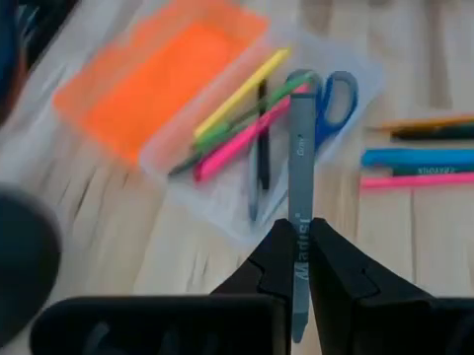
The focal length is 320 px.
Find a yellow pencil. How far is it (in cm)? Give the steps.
Pixel: (281, 54)
Endpoints: (195, 137), (288, 48)
Span in pixels = sqrt((288 - 195)^2 + (137 - 48)^2) = 129 px
True span: about 13.6 cm
Depth = focal length * true span / span in pixels = 320 * 13.6 / 129 = 33.7 cm
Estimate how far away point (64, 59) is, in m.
0.393
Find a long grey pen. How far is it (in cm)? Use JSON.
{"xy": [296, 128], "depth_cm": 10.1}
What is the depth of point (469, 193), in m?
0.277
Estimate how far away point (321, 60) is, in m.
0.366
